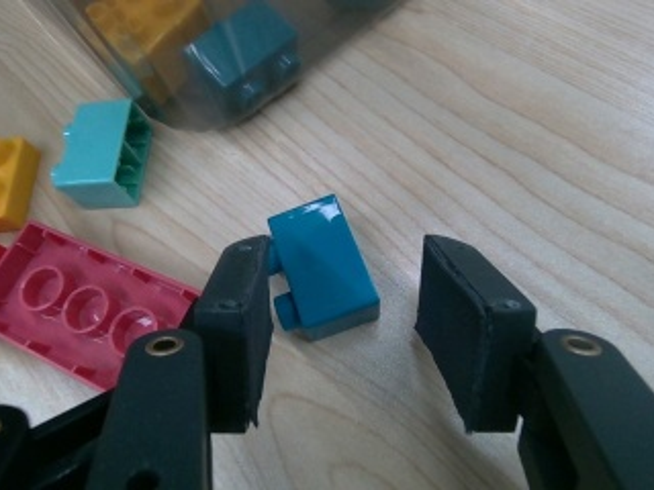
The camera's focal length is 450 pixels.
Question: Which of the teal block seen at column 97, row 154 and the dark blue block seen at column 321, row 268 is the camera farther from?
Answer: teal block

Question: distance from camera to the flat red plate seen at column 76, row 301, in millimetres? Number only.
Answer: 119

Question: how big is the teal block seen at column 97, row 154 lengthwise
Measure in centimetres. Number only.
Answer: 3.5

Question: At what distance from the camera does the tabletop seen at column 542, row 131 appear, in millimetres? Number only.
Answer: 133

